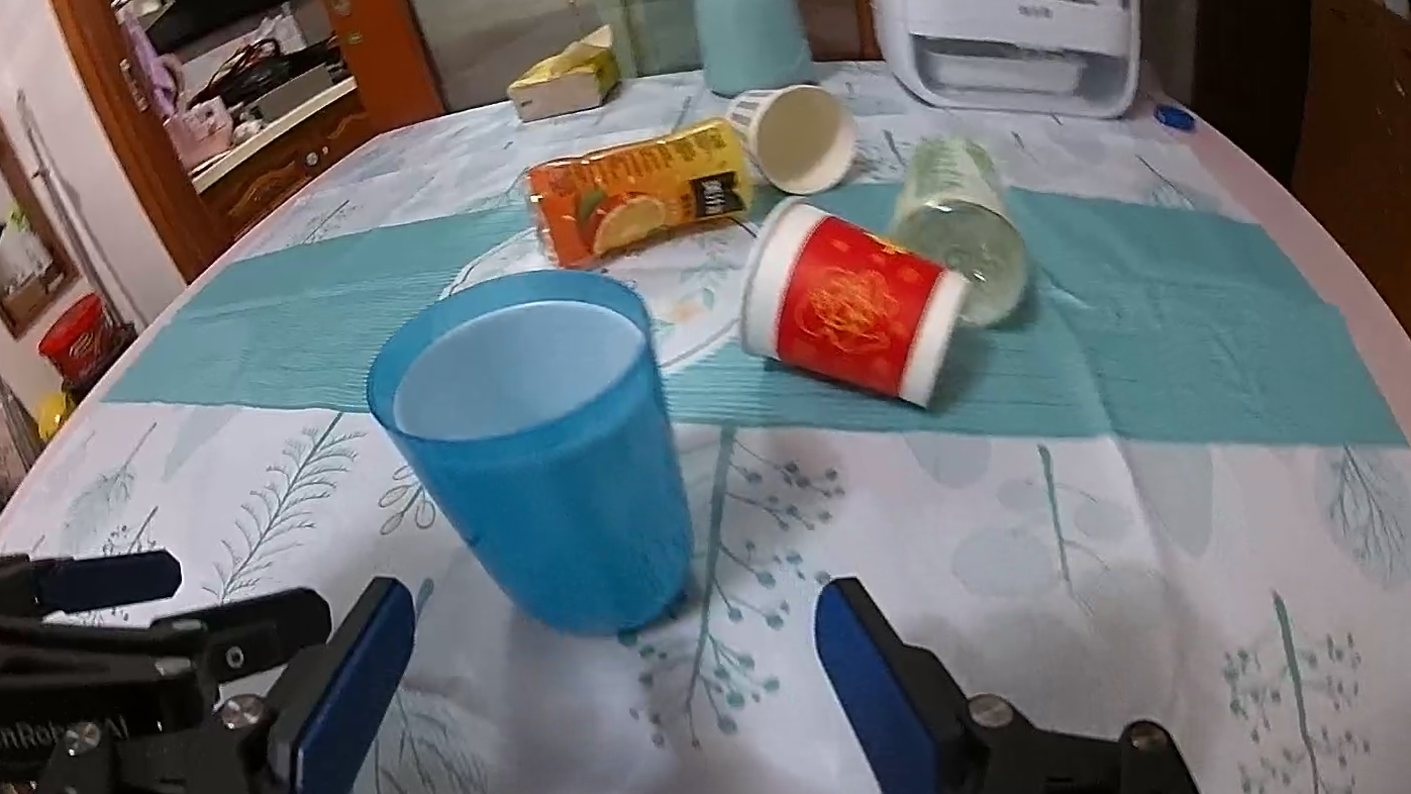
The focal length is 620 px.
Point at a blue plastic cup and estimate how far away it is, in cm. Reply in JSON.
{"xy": [543, 459], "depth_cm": 12.4}
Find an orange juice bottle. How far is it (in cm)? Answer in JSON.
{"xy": [643, 195], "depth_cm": 32.6}
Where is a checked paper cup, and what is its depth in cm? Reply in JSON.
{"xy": [795, 136], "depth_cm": 35.4}
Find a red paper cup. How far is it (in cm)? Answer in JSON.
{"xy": [854, 306], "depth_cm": 20.2}
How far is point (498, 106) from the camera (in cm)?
74.8
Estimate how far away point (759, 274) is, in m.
0.217
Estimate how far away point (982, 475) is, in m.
0.194
